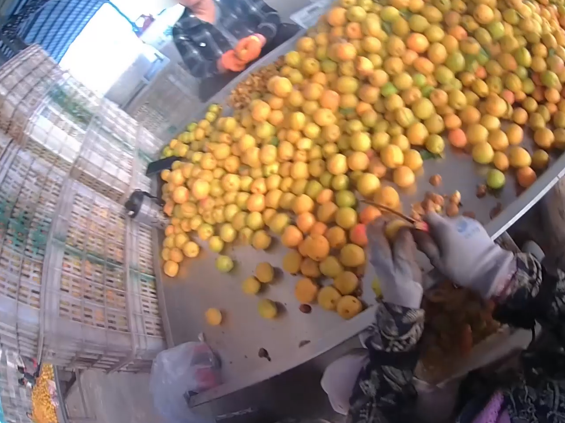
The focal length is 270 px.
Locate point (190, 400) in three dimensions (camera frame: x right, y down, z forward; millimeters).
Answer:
(-261, 460, 526)

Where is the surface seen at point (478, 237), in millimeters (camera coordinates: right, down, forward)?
(235, 32, 262)

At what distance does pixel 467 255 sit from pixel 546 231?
2.265 ft

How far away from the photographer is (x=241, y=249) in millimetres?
694

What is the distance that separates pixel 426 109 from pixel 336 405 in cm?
60.3

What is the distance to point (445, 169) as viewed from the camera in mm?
488

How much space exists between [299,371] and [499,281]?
0.594 metres

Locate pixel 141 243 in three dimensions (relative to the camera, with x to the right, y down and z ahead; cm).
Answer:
(-49.4, 10.3, 83.7)

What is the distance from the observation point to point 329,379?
0.371 m

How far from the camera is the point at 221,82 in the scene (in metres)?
1.047

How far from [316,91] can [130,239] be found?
72.2cm

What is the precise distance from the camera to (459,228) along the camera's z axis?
26.9cm

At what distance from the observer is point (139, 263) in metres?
0.775

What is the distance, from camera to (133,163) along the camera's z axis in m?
1.023

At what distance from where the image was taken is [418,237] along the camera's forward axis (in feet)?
1.004

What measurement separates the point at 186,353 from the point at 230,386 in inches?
5.68

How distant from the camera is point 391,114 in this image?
1.766 feet

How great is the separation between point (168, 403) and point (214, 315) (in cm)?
28.4
